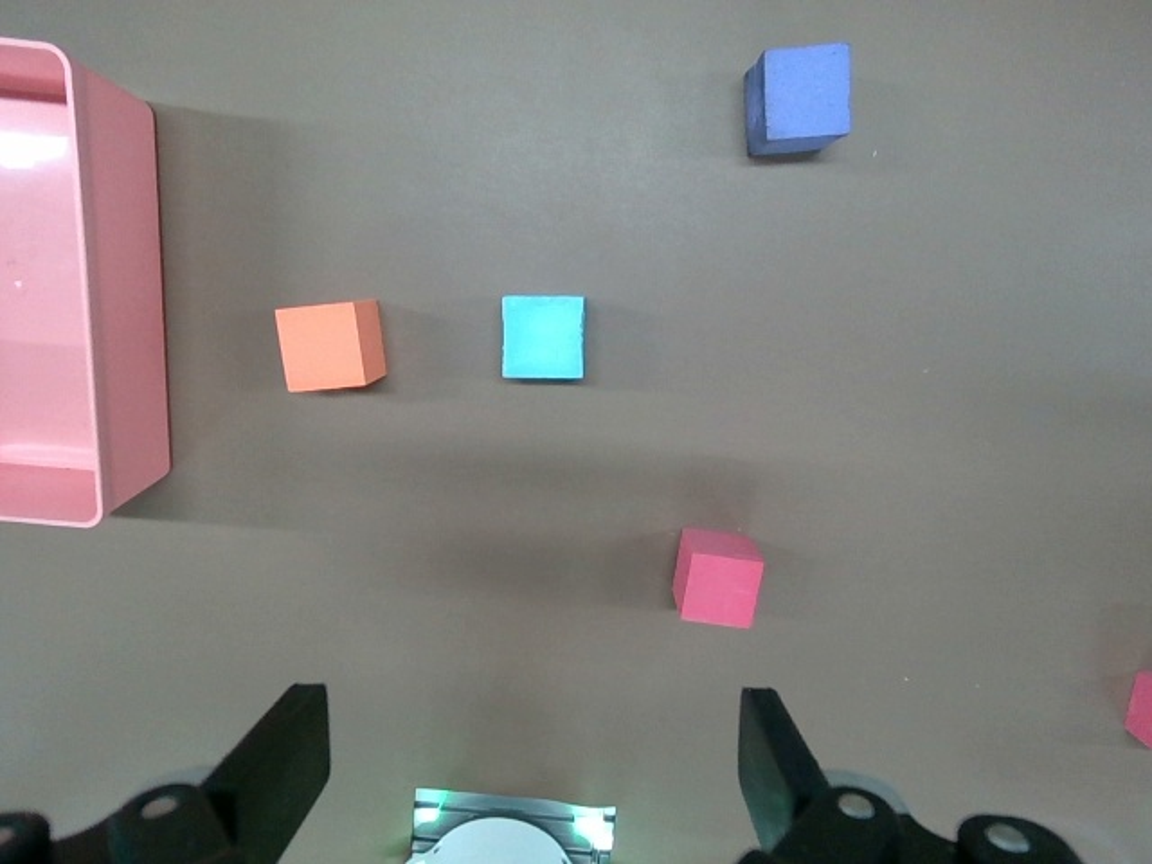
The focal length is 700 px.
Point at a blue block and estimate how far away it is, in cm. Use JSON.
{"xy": [798, 89], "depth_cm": 47.8}
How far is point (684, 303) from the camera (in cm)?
56.8
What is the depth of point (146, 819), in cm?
9.9
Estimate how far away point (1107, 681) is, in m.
0.642
